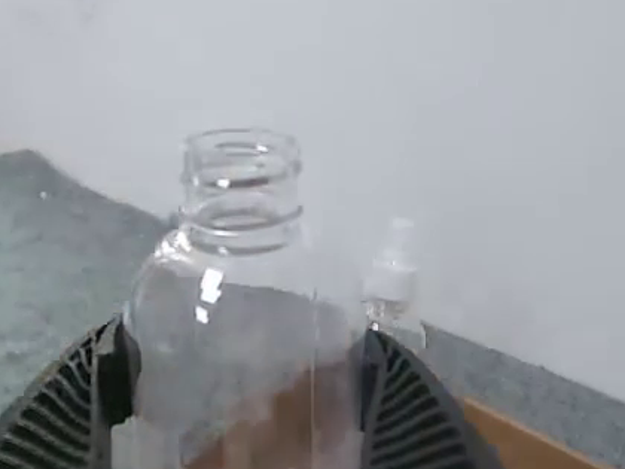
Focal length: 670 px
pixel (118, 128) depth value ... 76.5 centimetres
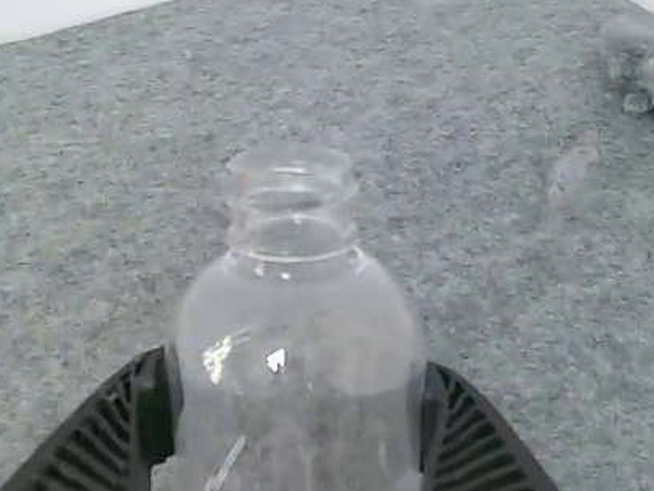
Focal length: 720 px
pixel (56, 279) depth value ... 31.3 centimetres
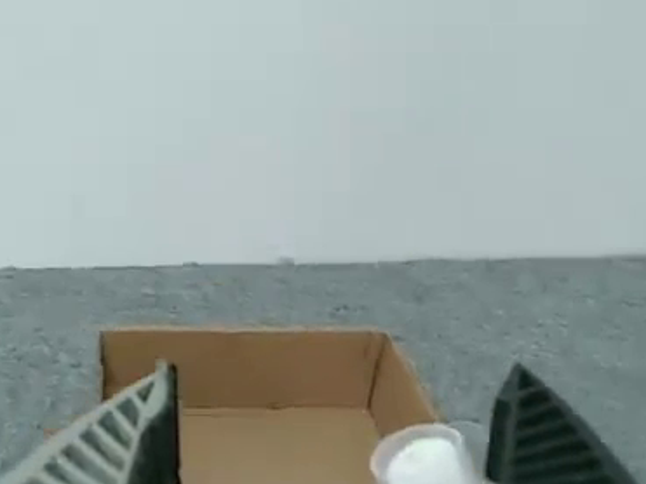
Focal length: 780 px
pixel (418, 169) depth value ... 67.6 centimetres
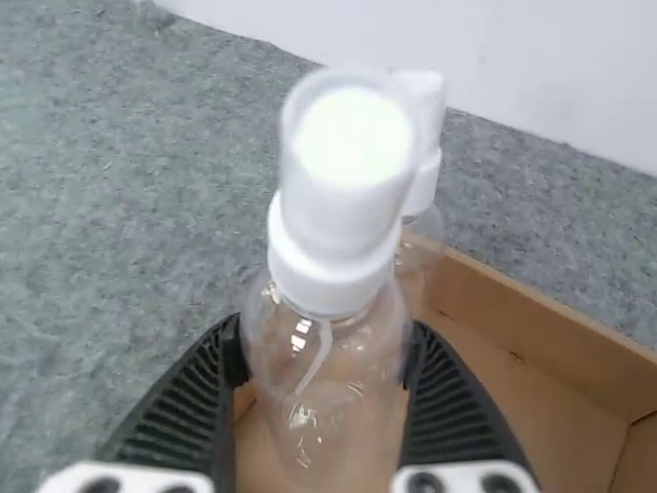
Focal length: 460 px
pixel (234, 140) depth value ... 32.4 centimetres
